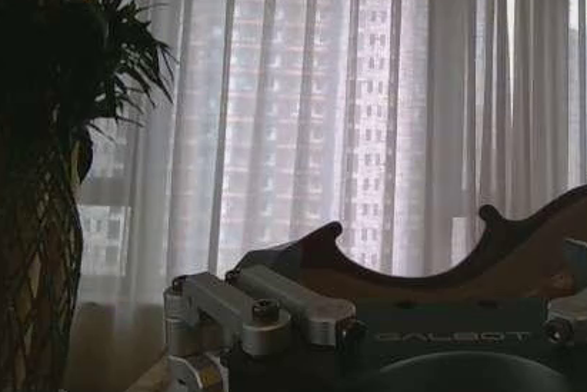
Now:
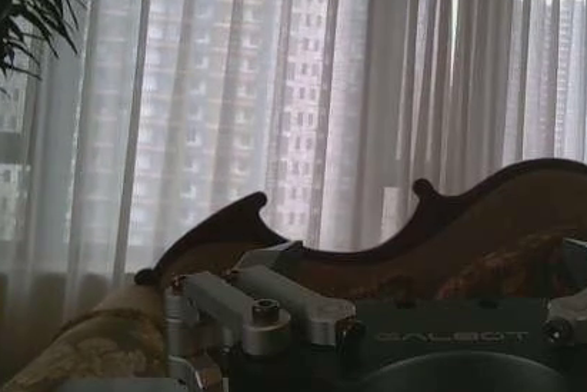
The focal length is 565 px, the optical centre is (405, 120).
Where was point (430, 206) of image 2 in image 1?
[496, 231]
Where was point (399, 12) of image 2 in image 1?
[457, 48]
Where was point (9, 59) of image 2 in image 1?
[119, 110]
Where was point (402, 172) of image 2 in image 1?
[468, 202]
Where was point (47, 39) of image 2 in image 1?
[147, 92]
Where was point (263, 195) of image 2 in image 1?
[337, 224]
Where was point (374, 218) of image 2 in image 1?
[444, 248]
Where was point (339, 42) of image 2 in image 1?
[402, 81]
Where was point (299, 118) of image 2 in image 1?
[366, 158]
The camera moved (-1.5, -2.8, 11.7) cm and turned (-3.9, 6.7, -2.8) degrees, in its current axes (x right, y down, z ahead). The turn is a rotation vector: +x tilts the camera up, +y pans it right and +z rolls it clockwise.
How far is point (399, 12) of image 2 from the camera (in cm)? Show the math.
Same point in image 1: (457, 48)
Lens distortion: small
With the camera's turn undone = (457, 48) rotated by (3.9, -6.7, 2.8) degrees = (395, 10)
Parallax in x = 395 − 399 = -4 px, too small to triangulate
Estimated depth ≈ 255.0 cm
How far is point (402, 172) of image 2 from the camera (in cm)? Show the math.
Same point in image 1: (468, 202)
Lens distortion: small
With the camera's turn undone = (468, 202) rotated by (3.9, -6.7, 2.8) degrees = (398, 164)
Parallax in y = 164 − 172 = -8 px, too small to triangulate
Estimated depth ≈ 252.8 cm
